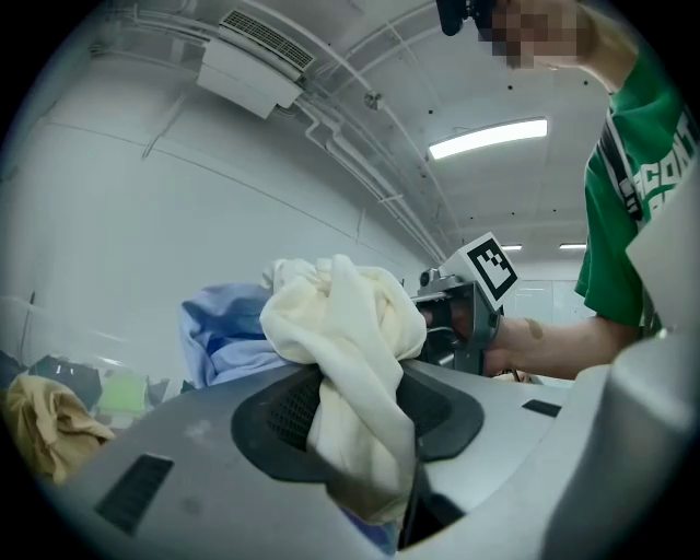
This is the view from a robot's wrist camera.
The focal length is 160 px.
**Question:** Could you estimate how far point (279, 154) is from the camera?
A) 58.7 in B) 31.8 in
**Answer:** A

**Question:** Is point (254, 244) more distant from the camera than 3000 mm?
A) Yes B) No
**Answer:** B

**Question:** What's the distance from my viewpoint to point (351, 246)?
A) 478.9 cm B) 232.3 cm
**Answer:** B

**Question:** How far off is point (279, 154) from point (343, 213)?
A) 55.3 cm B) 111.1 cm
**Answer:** B

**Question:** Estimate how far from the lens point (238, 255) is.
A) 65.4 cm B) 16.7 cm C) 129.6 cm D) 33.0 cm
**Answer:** C

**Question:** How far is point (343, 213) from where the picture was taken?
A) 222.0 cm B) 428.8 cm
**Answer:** A

